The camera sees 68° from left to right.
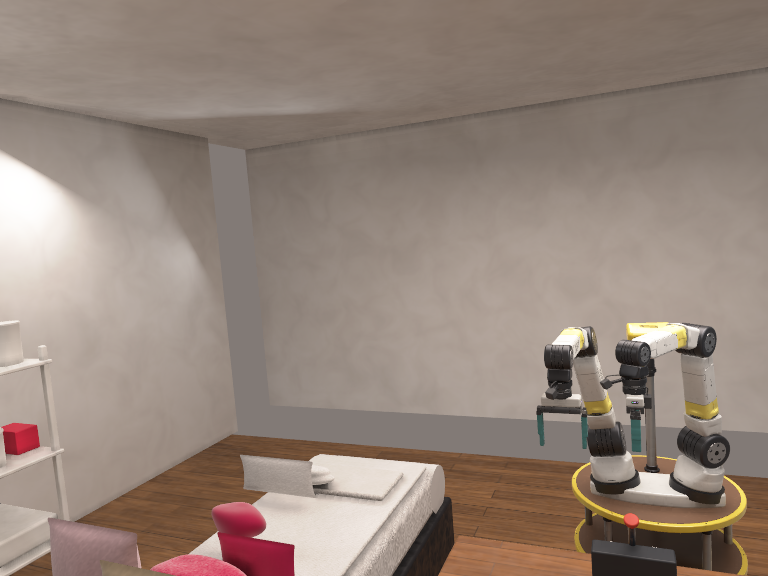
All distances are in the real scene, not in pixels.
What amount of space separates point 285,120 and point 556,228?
8.733 ft

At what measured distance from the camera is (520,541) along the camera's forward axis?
11.210ft

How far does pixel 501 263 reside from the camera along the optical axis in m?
5.474

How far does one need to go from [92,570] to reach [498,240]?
4425 mm

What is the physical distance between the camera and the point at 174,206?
5.155 metres

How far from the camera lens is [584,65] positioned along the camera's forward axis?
4031mm

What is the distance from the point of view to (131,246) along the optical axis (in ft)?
15.382

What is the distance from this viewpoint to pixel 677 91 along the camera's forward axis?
186.69 inches

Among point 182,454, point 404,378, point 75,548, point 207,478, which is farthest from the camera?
point 404,378

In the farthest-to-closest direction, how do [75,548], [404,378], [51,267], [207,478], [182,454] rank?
[404,378] → [182,454] → [207,478] → [51,267] → [75,548]

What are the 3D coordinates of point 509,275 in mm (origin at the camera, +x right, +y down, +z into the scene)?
(1210, -121, 5457)

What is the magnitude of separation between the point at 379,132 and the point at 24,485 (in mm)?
4258

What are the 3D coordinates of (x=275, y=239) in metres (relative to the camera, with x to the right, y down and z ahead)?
(-1.233, -0.551, 6.432)

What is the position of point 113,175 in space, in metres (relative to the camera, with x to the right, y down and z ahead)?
(-2.173, -0.904, 4.547)

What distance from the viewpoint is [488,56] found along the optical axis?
11.959 ft

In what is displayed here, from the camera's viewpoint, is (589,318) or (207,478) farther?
(589,318)

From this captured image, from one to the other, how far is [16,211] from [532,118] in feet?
13.845

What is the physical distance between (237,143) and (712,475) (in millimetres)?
5369

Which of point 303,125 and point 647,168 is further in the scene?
point 303,125

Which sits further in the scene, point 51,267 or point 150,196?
point 150,196

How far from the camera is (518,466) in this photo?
14.707 ft

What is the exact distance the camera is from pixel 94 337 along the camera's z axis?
433.2 centimetres

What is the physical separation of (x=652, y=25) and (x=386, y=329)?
370.1 cm
